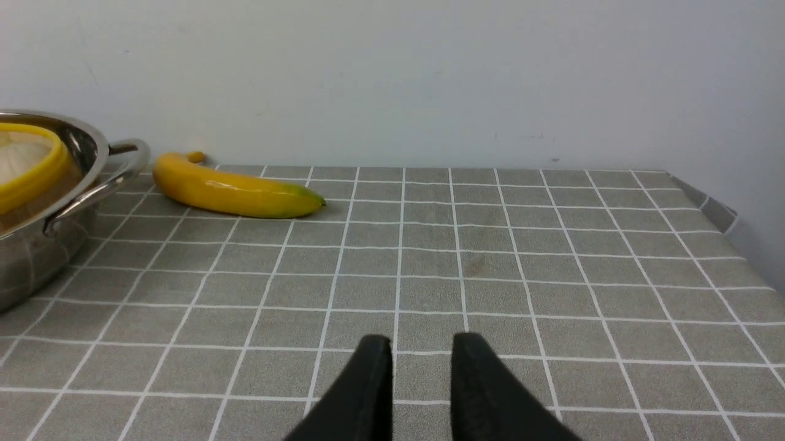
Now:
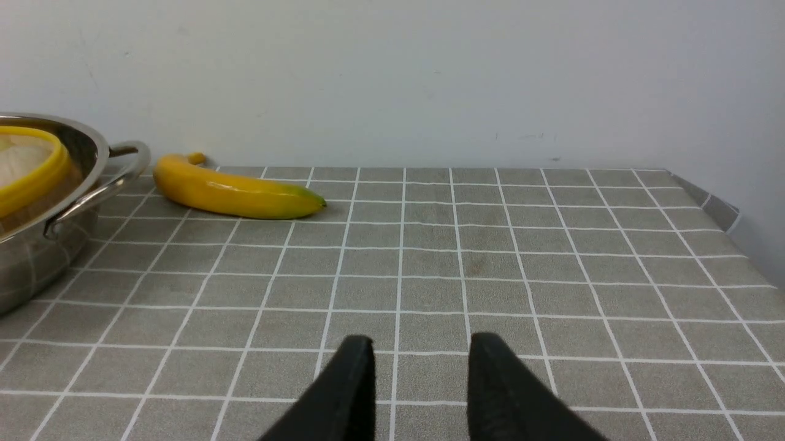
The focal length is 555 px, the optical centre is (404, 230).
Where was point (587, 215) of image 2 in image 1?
[586, 216]
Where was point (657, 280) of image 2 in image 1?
[655, 281]
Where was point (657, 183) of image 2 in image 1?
[655, 184]
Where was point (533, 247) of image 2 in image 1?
[532, 248]
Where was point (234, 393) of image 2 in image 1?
[233, 391]
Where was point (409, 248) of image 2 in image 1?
[408, 248]
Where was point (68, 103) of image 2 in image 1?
[68, 101]
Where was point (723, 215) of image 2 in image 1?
[721, 218]
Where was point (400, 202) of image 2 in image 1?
[399, 202]
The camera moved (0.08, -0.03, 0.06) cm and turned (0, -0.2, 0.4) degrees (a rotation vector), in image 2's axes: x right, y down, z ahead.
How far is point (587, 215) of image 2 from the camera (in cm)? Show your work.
In image 1: (586, 216)
Lens distortion: small
With the camera's turn undone = (586, 216) rotated by (0, 0.2, -0.4) degrees = (588, 215)
Shift in x = 588 - 587 = 1 px, too small to triangulate
Estimated depth ~ 50.9 cm
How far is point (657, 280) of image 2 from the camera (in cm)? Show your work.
In image 1: (655, 281)
Lens distortion: small
With the camera's turn undone = (655, 281) rotated by (0, 0.2, -0.4) degrees = (658, 279)
Shift in x = 658 - 657 = 1 px, too small to triangulate
Estimated depth ~ 42.7 cm
